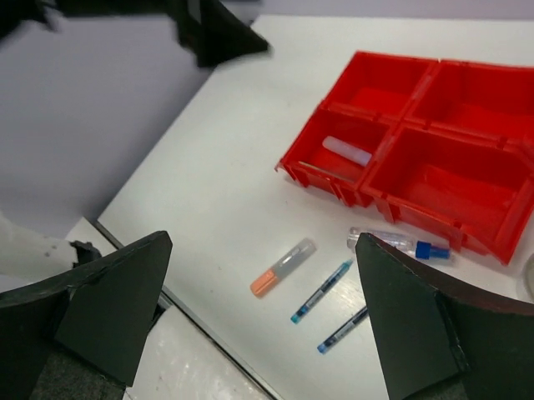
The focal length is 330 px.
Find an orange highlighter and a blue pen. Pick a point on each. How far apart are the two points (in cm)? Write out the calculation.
Orange highlighter: at (304, 249), depth ≈ 50.0 cm
Blue pen: at (330, 282), depth ≈ 46.2 cm
Offset across the image ≈ 5.3 cm
Depth offset = 50.0 − 46.2 = 3.8 cm
Total distance = √(offset across the image² + depth offset²) = √(5.3² + 3.8²) = 6.5 cm
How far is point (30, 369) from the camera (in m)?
0.067
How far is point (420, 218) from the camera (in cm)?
41.1
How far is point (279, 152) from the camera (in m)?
0.627
